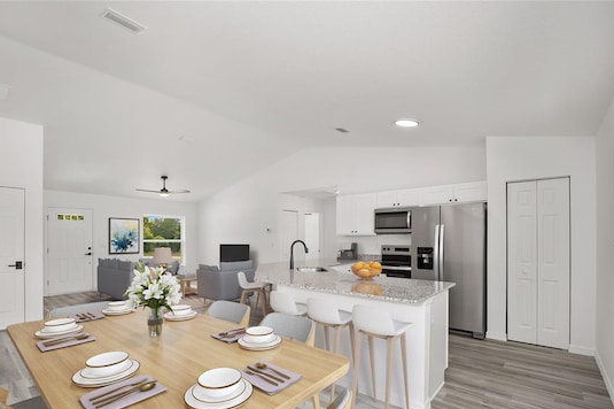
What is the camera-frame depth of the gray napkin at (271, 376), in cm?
129.3
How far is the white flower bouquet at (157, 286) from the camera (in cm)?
180.6
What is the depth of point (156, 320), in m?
1.853
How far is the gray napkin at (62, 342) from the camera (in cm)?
170.6
